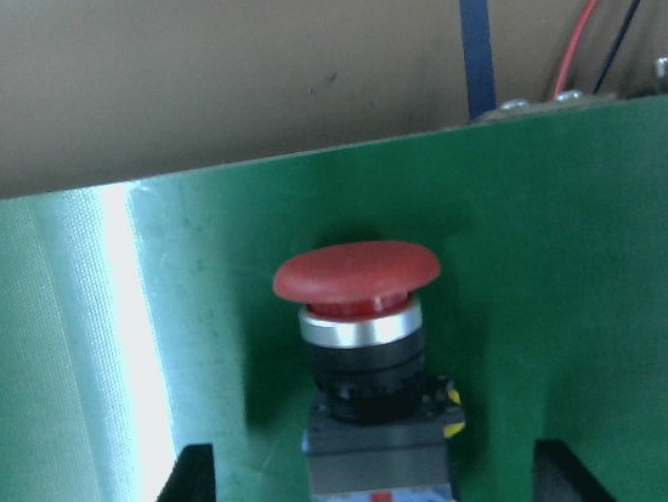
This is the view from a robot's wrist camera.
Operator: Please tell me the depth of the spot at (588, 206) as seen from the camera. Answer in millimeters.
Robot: 151 millimeters
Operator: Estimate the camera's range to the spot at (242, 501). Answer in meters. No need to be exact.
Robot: 0.17 meters
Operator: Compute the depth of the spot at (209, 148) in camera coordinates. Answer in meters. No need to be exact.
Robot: 0.23 meters
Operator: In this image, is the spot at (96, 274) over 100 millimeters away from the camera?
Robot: Yep
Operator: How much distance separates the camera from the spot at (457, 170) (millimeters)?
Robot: 152 millimeters
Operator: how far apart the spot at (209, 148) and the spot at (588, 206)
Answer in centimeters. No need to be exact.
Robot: 14 centimeters
